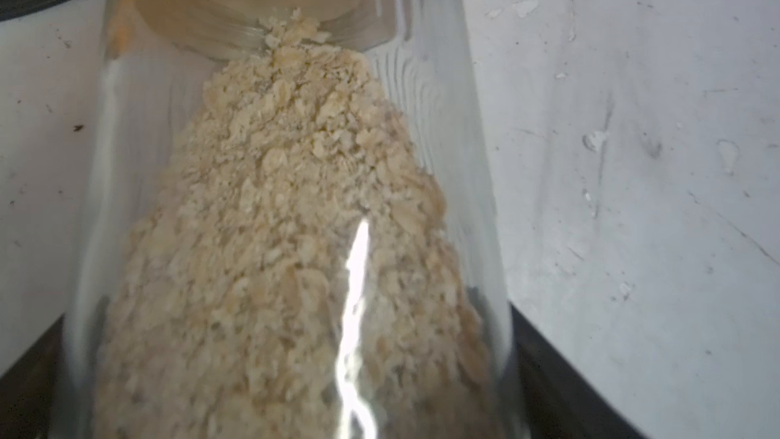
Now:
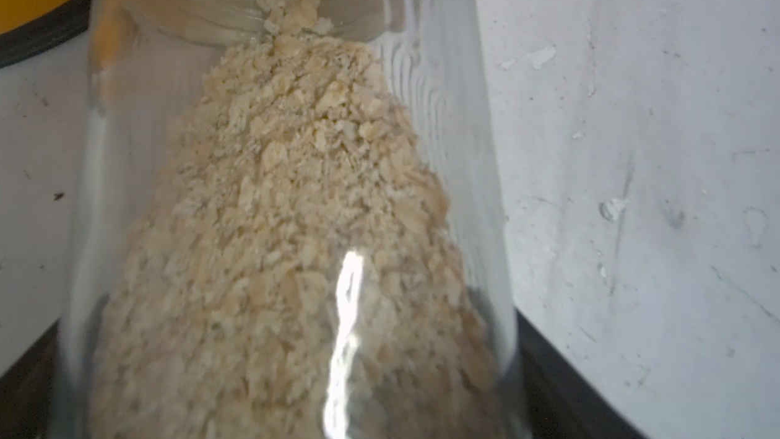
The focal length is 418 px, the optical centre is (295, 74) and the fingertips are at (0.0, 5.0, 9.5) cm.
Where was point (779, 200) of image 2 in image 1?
[749, 133]
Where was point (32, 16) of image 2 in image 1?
out of view
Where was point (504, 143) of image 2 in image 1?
[492, 83]
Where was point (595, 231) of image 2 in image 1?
[579, 160]
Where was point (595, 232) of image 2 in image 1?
[579, 161]
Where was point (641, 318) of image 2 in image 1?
[624, 239]
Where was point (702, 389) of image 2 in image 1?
[684, 304]
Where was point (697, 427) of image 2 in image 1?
[682, 340]
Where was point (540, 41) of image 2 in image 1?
out of view
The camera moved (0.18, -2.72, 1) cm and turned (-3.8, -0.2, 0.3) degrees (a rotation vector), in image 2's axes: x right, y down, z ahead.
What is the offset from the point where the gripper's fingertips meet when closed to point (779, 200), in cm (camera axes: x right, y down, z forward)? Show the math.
In image 1: (749, 133)
Lens distortion: small
Corrected for the turn = (749, 133) rotated by (3.8, 0.2, -0.3) degrees = (749, 103)
Shift in y = 103 − 200 = -97 px
Pixels from centre = 103 − 74 = 29 px
Depth = (focal length × move down − pixels from centre × move ahead) / shift = (418 × (-2.72) − 29 × 1) / (-97) = (-1136.96 − 29) / (-97) = -1165.96 / (-97) = 12.0 cm
Right of the camera ≈ 14.0 cm
Down from the camera ≈ 3.4 cm
From the fingertips = (right, down, depth) − fingertips = (14.0, 3.4, 12.0) − (0.0, 5.0, 9.5) = (14.0, -1.6, 2.5) cm
Between the fingers? no
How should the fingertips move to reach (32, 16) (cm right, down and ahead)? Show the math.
In image 1: out of view, so can't triangulate
Estimated depth ≈ 12.6 cm
Right of the camera = (x − centre x) × depth / focal length = (32 − 295) × 12.6 / 418 = -7.9 cm
Down from the camera = (y − centre y) × depth / focal length = (16 − 74) × 12.6 / 418 = -1.7 cm
From the fingertips = (right, down, depth) − fingertips = (-7.9, -1.7, 12.6) − (0.0, 5.0, 9.5) = (-7.9, -6.7, 3.1) cm
Between the fingers? no
